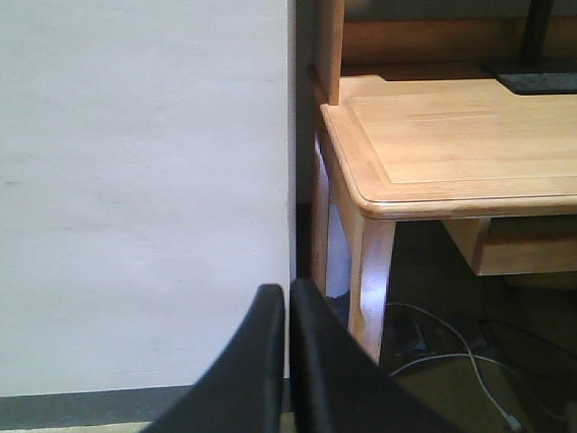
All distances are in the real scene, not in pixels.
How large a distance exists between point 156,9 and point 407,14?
0.501 m

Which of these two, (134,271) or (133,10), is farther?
(134,271)

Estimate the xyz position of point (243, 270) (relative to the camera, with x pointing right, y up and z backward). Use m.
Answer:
(-0.084, -0.101, -0.944)

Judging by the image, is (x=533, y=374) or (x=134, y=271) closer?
(x=134, y=271)

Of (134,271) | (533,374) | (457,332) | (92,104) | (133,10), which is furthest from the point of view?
(457,332)

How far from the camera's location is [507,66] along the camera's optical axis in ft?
2.999

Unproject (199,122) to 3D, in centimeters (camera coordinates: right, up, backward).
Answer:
(-13.8, 14.6, -77.9)

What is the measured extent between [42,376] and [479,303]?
3.683 ft

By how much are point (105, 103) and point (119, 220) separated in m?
0.209

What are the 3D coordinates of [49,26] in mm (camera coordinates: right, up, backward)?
(-329, 261, -686)

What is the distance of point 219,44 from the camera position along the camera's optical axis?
71.7 centimetres

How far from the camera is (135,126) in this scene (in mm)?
775

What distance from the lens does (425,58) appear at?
38.17 inches

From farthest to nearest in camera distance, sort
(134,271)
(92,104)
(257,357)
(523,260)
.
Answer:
(134,271)
(92,104)
(523,260)
(257,357)

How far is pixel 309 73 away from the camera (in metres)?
0.901

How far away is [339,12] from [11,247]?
26.41 inches

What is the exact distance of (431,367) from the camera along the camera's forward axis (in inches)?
50.45

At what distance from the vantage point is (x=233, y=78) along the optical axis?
2.447 feet

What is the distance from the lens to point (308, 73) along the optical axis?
0.901 meters

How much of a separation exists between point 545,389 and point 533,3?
873mm

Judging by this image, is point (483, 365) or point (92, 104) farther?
point (483, 365)

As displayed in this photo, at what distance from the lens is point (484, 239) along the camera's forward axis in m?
0.588

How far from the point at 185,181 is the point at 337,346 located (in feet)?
2.527
